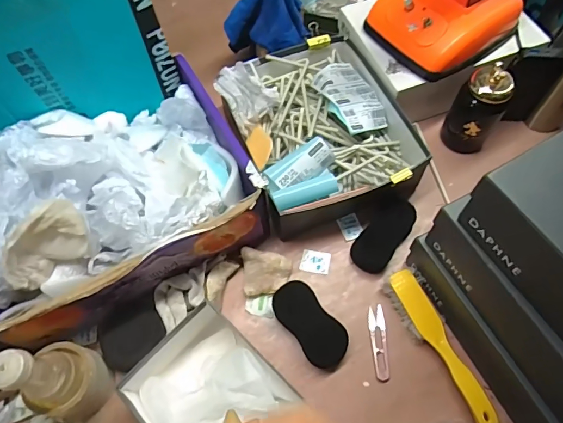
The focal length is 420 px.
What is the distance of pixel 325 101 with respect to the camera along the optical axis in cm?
71.6

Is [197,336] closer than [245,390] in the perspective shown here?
No

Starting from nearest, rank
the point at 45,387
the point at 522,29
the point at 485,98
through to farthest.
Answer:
the point at 45,387 < the point at 485,98 < the point at 522,29

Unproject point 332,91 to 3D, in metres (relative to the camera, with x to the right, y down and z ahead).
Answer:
(0.086, -0.203, 0.703)

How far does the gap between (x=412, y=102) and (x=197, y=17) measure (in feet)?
1.687

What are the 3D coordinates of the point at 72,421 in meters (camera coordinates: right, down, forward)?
(-0.286, 0.287, 0.569)

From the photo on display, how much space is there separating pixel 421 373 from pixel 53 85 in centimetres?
65.9

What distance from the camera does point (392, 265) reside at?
2.158ft

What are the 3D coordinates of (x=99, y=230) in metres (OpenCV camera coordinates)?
(-0.235, 0.024, 0.537)

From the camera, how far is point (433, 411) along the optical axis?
1.834ft

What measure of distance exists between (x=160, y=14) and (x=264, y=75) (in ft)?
1.154

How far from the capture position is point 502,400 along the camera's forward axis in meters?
0.552

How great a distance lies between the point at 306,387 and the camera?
581mm

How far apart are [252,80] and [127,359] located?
0.462 meters

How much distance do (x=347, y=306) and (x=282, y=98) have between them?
0.369m

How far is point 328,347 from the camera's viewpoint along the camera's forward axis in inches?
23.75

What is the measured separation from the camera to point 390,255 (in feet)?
2.154

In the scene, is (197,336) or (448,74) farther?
(448,74)

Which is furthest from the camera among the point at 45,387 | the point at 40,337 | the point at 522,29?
the point at 522,29

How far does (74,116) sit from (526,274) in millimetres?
627

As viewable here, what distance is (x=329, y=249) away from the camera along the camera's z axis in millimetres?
674

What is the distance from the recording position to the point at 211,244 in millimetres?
609
